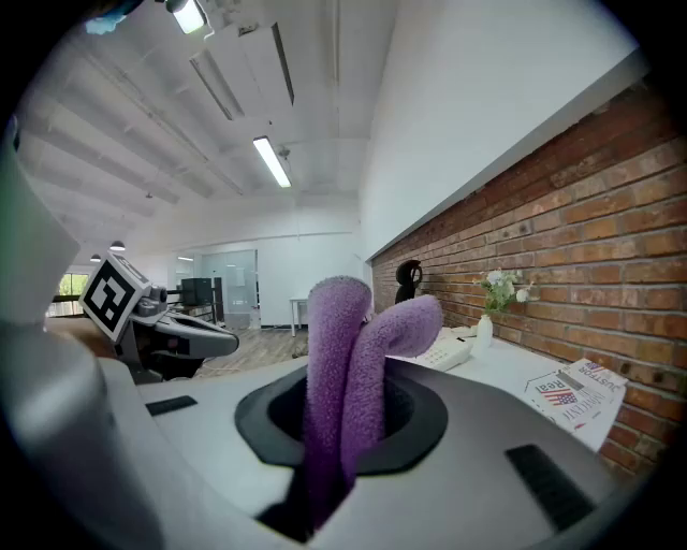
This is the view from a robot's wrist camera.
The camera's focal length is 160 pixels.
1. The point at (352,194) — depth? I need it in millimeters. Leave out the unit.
3614
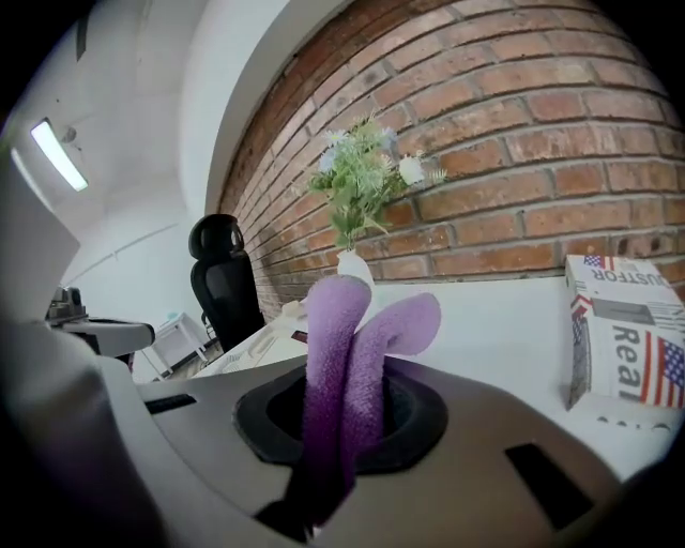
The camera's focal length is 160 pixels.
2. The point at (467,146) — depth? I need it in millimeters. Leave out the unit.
183
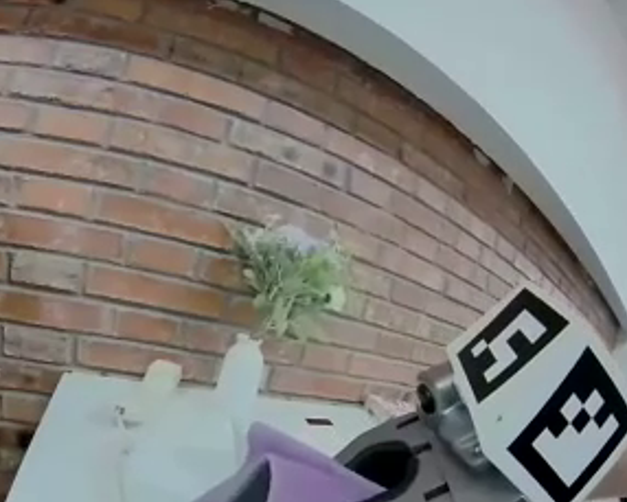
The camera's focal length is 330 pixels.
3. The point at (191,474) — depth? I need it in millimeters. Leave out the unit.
257
